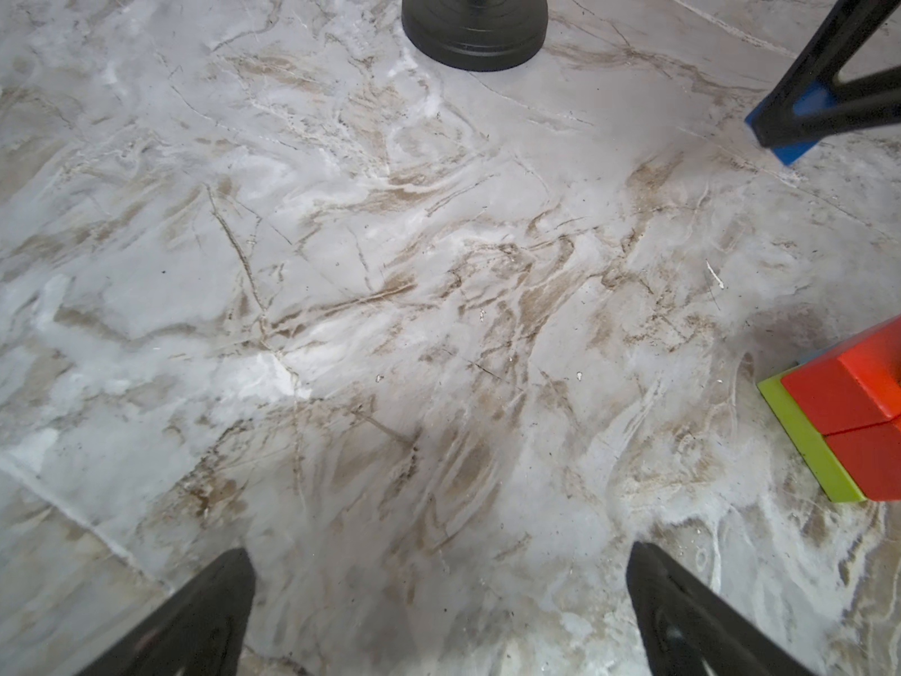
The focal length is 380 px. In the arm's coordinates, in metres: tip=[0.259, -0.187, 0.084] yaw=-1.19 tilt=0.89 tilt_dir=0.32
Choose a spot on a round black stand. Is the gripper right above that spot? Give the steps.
Round black stand: pixel (470, 34)
Going straight down, the gripper lands at: (426, 561)
Offset right in the image: about 0.029 m
Offset up in the image: about 0.320 m
Image right, in the arm's axes = (cos(yaw), sin(yaw)) = (cos(-1.19), sin(-1.19)) = (0.372, -0.928)
Image up, in the arm's axes = (-sin(yaw), cos(yaw)) = (0.928, 0.372)
Move = offset right * image right + offset up * image up = 0.029 * (0.372, -0.928) + 0.320 * (0.928, 0.372) = (0.308, 0.092) m
Goal = tip + move = (0.259, -0.187) + (0.308, 0.092) = (0.567, -0.095) m
Distance to move = sqrt(0.308^2 + 0.092^2) = 0.321 m
Lined up (within 0.02 m)? 0.321 >= 0.02, so no
